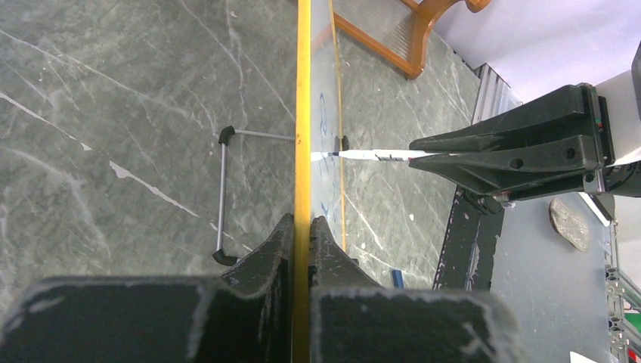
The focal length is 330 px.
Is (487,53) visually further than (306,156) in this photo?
Yes

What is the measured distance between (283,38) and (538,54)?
1.907ft

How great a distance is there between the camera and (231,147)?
0.380 meters

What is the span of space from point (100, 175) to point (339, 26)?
402mm

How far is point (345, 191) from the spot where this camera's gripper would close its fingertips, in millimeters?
302

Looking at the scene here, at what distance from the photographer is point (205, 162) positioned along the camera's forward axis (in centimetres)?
36.0

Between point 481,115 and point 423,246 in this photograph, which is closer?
point 423,246

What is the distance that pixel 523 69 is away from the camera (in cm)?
74.0

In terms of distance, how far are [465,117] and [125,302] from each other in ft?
2.322

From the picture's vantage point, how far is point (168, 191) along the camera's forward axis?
333mm

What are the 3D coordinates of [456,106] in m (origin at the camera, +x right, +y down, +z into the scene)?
(0.272, -0.154, 0.647)

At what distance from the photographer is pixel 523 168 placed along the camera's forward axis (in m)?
0.236

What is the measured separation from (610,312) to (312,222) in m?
0.917

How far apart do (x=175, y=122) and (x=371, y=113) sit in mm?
293

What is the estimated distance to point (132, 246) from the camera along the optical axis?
30.4 centimetres

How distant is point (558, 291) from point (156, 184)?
744mm

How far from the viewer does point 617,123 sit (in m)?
0.216

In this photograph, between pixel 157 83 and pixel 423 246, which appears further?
pixel 423 246

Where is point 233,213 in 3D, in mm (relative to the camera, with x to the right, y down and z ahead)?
(-94, 33, 360)

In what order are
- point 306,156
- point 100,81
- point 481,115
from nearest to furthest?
point 306,156
point 100,81
point 481,115

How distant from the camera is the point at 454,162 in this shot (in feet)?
0.866

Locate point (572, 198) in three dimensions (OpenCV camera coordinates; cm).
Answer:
(61.3, 3.6, 78.1)

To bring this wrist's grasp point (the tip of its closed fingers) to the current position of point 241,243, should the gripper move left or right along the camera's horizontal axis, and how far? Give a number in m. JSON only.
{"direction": "left", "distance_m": 0.079}

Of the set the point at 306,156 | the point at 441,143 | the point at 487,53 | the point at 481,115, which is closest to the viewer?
the point at 306,156

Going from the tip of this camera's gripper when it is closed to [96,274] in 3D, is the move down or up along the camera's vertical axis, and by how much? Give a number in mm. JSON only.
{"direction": "down", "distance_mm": 63}

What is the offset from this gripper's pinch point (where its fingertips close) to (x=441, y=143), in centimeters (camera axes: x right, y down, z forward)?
(10.9, -5.1, 12.5)

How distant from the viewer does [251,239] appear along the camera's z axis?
0.361 meters
